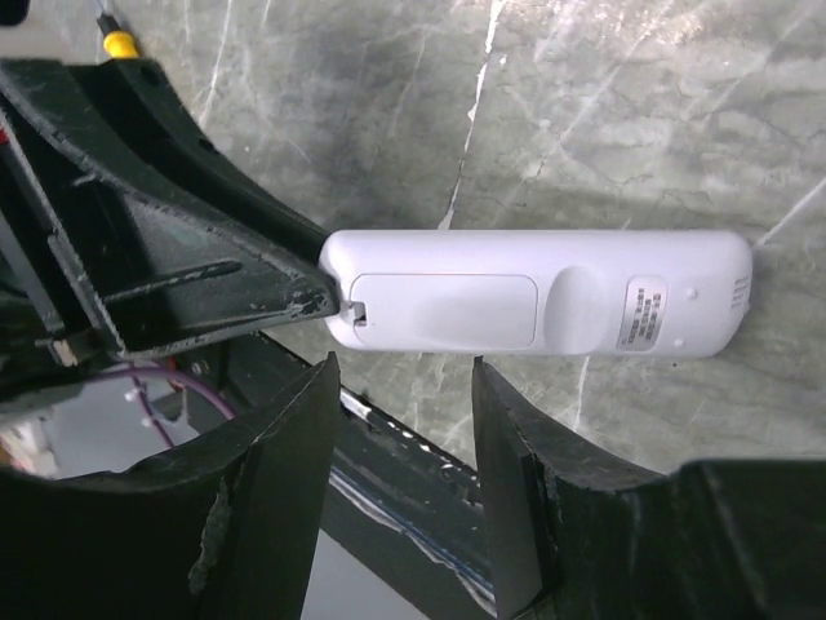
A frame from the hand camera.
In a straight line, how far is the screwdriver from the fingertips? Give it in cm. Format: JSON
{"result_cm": 33.3}

